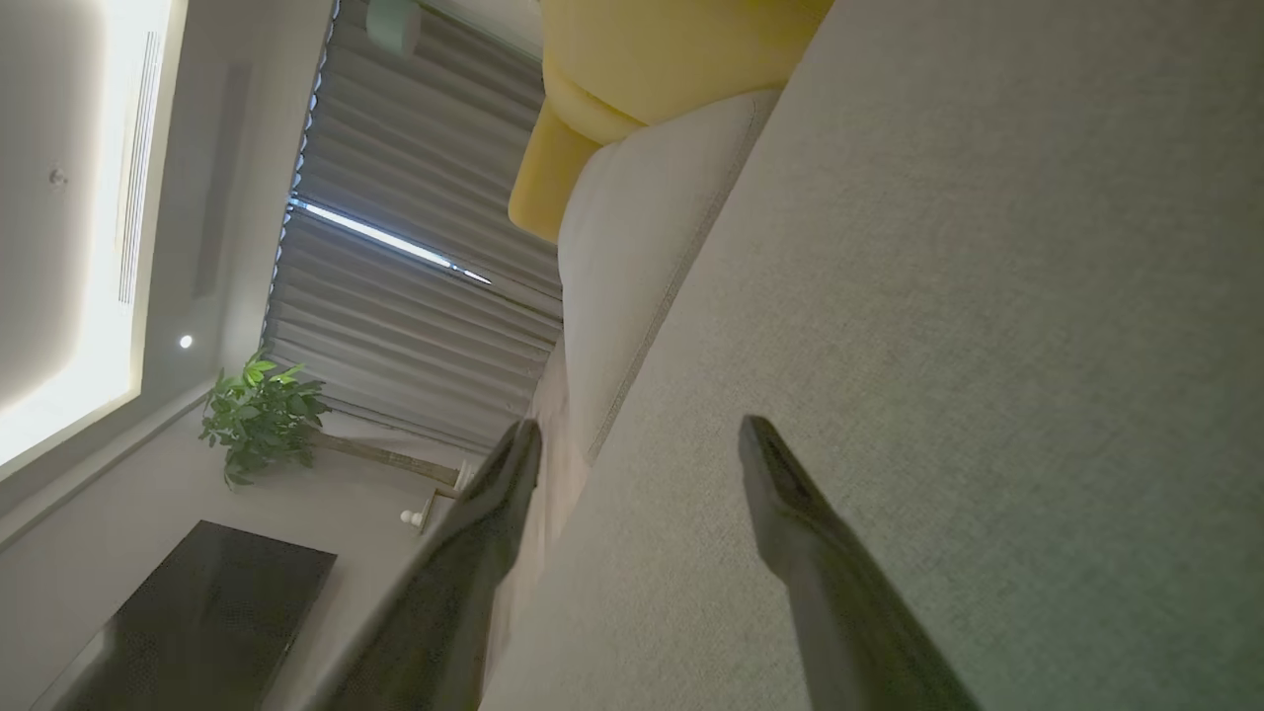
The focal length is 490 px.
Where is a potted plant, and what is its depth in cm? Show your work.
Position in the image: (257, 414)
Edge pixels: (218, 445), (321, 385)
Size in pixels = √((321 − 218)² + (445 − 385)²) = 119 px
Real size ≈ 70.3 cm
Distance from the camera = focal length × real size ÷ size in pixels = 490 × 70.3 ÷ 119 = 289.5 cm
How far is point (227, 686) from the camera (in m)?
1.92
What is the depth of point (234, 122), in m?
2.83
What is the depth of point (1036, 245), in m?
0.14
